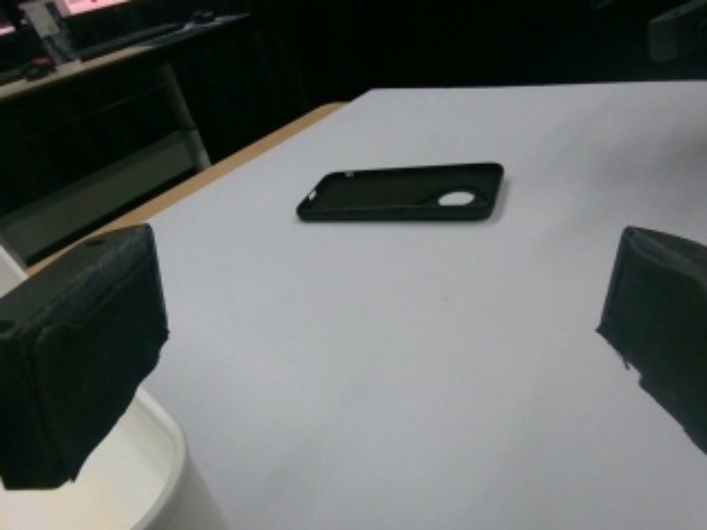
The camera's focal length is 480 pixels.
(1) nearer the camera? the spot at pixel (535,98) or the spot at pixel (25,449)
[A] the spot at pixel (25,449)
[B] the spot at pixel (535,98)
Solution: A
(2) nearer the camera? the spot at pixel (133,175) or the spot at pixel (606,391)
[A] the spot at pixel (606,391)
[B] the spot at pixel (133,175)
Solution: A
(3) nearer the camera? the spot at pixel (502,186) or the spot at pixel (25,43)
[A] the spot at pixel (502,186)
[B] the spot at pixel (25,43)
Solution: A
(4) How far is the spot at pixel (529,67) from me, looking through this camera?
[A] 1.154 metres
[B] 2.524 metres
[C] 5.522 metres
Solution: A
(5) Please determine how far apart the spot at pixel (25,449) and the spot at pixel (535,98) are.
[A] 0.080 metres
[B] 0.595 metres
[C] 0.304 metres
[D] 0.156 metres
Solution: B
